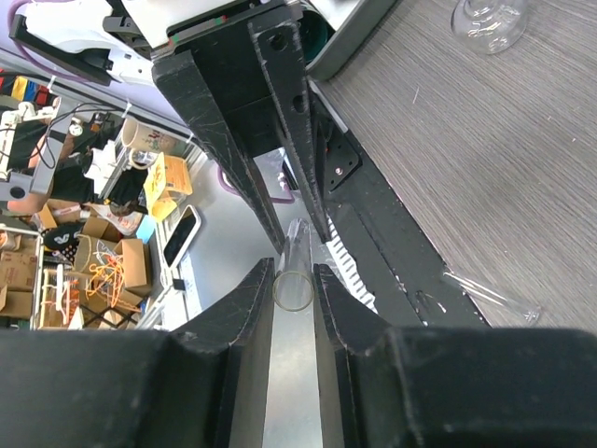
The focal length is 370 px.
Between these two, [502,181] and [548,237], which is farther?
[502,181]

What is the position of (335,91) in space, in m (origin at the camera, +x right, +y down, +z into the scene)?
(0.059, -0.220, 0.604)

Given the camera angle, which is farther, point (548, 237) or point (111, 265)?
point (111, 265)

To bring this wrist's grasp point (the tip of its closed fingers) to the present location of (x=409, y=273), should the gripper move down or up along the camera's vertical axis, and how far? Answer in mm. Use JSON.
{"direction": "down", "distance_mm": 42}

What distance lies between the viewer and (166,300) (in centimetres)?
83.2

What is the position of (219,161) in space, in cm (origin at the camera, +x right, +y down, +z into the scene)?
(-4.4, -3.4, 19.9)

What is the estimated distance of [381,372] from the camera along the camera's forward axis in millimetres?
36

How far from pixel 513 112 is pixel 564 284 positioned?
188 mm

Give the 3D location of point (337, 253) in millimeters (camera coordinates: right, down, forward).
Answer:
(54, 43, 529)

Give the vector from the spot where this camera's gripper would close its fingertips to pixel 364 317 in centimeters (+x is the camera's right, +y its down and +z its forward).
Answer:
(1.8, 0.4, -6.4)

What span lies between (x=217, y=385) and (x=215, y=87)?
17.4 centimetres

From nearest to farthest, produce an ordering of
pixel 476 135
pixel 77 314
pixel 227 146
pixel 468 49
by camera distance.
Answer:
1. pixel 227 146
2. pixel 476 135
3. pixel 468 49
4. pixel 77 314

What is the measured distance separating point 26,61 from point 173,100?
0.551m

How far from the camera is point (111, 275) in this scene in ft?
10.146

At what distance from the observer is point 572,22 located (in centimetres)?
37.2

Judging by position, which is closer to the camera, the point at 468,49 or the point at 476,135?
the point at 476,135

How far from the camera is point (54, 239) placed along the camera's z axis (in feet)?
10.847

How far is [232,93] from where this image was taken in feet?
0.656

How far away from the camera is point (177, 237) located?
87.3 cm

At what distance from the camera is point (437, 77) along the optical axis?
47.2 centimetres

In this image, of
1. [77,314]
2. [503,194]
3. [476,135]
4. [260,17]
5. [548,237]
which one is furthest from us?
[77,314]

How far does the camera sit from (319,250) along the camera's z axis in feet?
1.829

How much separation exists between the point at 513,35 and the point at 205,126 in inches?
15.13

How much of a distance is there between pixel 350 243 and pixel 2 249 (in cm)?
439.4

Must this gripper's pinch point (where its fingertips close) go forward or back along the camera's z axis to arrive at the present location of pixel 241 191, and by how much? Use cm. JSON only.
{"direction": "forward", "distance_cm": 5.8}

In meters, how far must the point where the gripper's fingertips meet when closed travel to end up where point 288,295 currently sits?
0.022

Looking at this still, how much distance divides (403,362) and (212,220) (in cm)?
79.1
